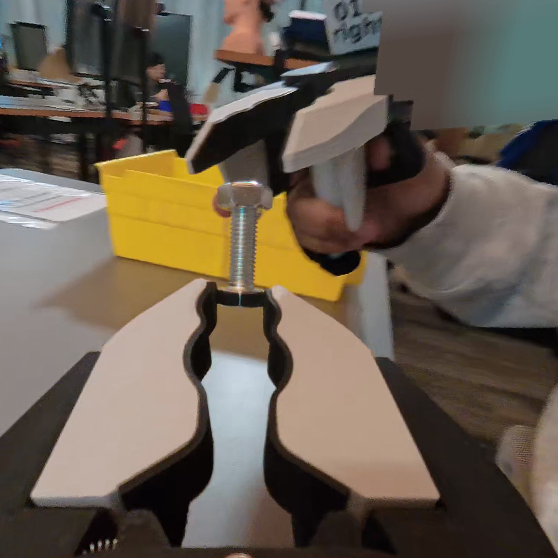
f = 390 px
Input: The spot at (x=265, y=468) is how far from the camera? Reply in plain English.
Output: The camera sees the spot at (x=265, y=468) at a depth of 0.077 metres.
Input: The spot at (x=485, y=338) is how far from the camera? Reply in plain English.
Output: The camera sees the spot at (x=485, y=338) at a depth of 2.086 metres.
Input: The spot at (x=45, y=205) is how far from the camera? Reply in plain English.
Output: The camera sees the spot at (x=45, y=205) at a depth of 0.587 metres.
